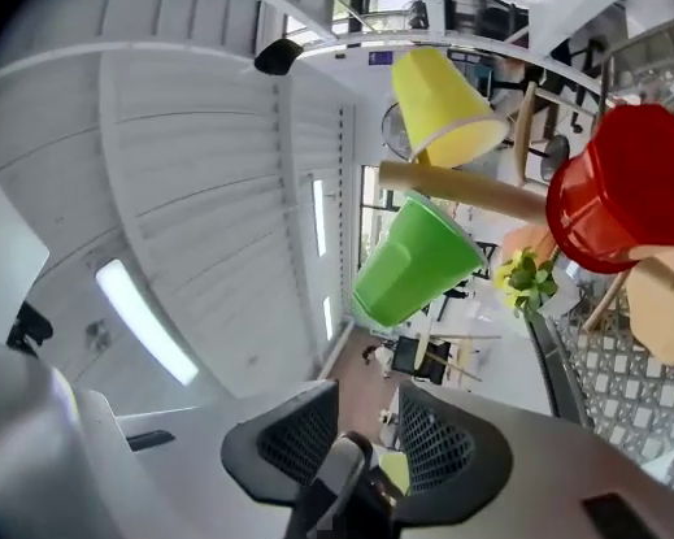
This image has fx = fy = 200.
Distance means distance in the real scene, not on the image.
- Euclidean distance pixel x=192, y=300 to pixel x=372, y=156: 3.76 m.
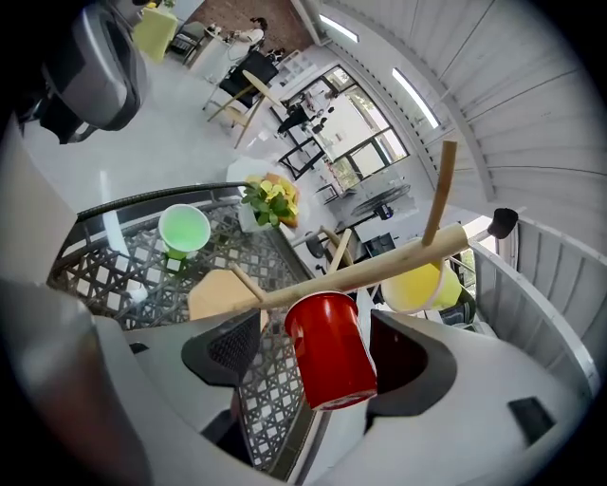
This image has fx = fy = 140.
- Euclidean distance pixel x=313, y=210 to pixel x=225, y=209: 2.34 m.
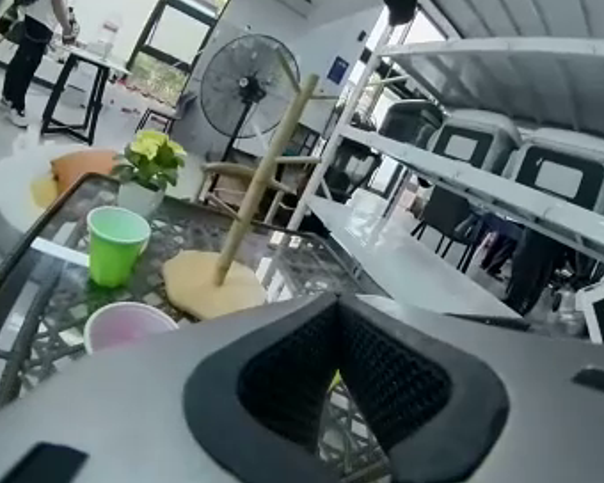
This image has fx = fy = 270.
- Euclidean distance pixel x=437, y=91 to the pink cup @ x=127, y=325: 1.49 m.
